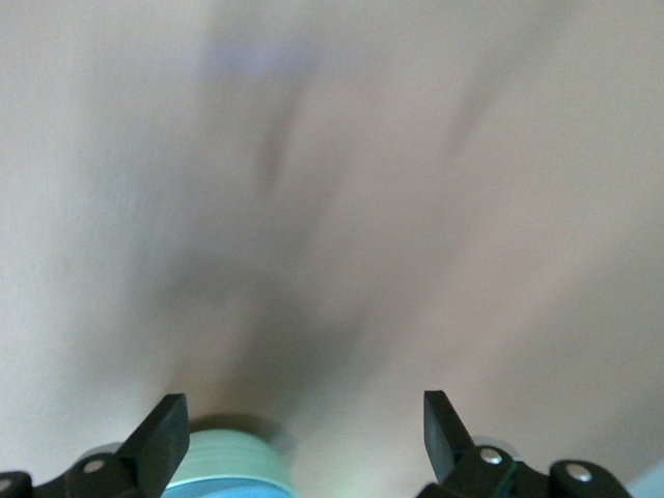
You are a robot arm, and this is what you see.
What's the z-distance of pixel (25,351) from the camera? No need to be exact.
Approximately 24 cm.
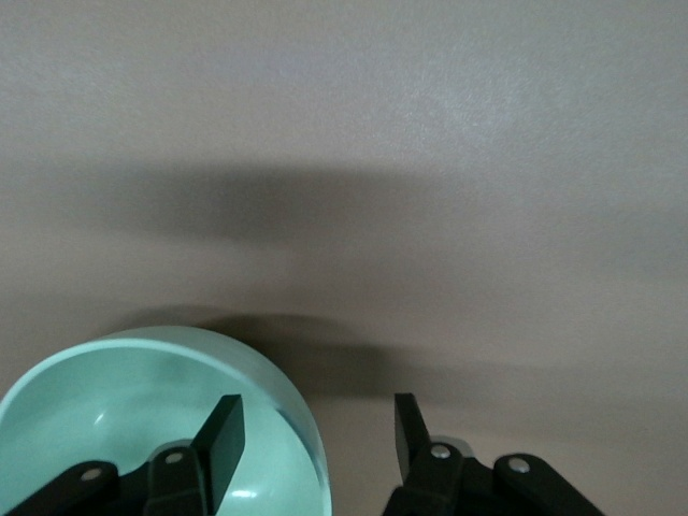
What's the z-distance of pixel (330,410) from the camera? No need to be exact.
Approximately 21 cm.
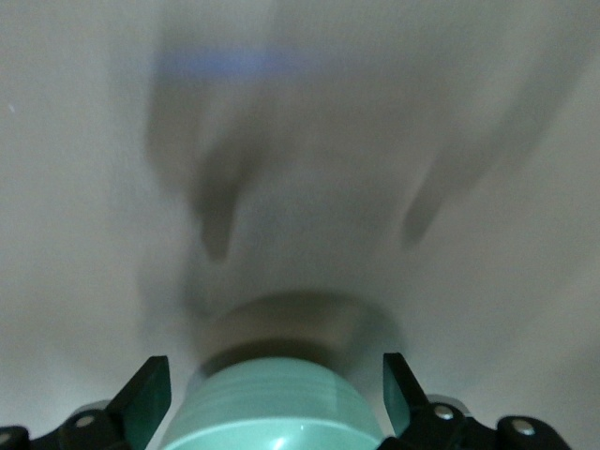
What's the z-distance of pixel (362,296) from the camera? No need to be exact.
Approximately 20 cm.
